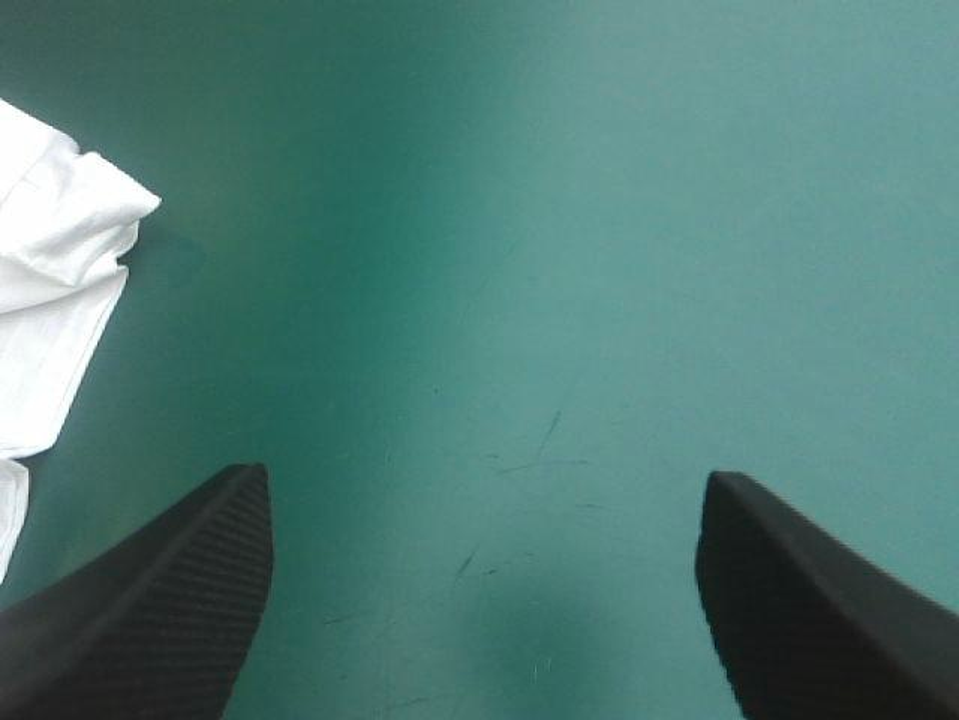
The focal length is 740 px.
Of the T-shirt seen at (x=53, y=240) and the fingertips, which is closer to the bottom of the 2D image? the fingertips
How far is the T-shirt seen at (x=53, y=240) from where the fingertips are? 36.8 cm
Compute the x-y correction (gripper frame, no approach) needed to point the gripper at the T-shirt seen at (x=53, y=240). 22.9 cm left, then 2.6 cm down
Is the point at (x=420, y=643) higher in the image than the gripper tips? no
